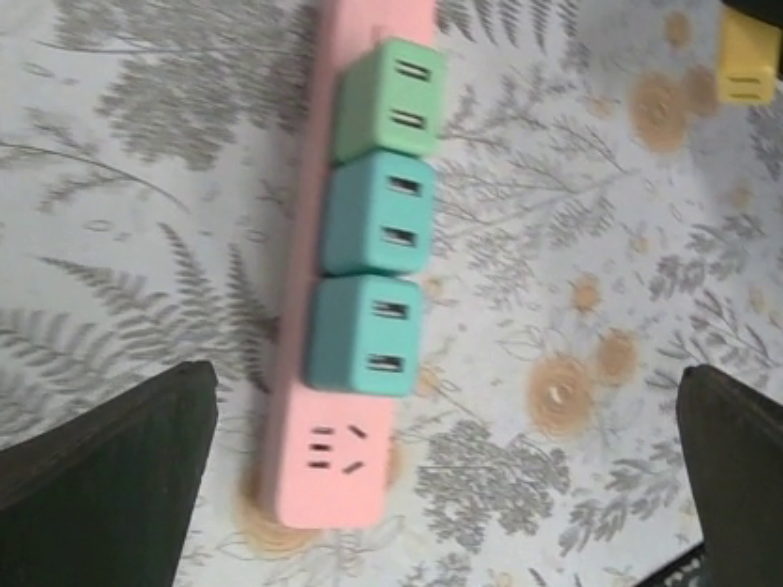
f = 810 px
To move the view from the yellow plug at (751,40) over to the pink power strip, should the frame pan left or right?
left

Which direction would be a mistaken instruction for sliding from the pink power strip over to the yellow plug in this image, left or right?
left

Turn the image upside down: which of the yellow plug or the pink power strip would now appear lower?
the yellow plug

